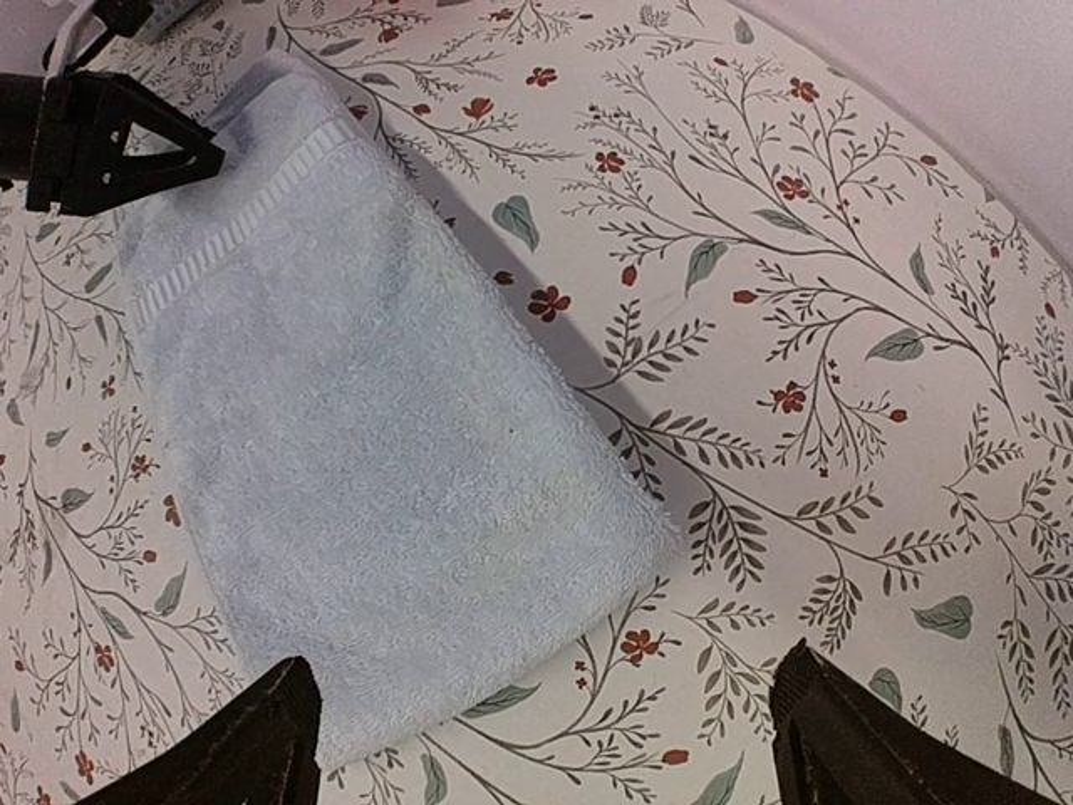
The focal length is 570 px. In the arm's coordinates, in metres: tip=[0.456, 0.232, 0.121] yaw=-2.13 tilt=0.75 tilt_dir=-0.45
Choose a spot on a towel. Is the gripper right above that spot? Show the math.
Towel: at (371, 472)
Where the gripper would land: (574, 632)
Gap right in the image ~ -0.081 m
Gap up in the image ~ 0.062 m
Image right, in the arm's axes = (cos(yaw), sin(yaw)) = (cos(-2.13), sin(-2.13)) = (-0.531, -0.848)
Image up, in the arm's axes = (-sin(yaw), cos(yaw)) = (0.848, -0.531)
Move = gap right * image right + gap up * image up = -0.081 * (-0.531, -0.848) + 0.062 * (0.848, -0.531) = (0.096, 0.036) m
New position = tip + move = (0.456, 0.232) + (0.096, 0.036) = (0.552, 0.268) m
Distance to move = sqrt(0.096**2 + 0.036**2) = 0.103 m
Lined up (within 0.02 m)? 0.103 >= 0.02, so no
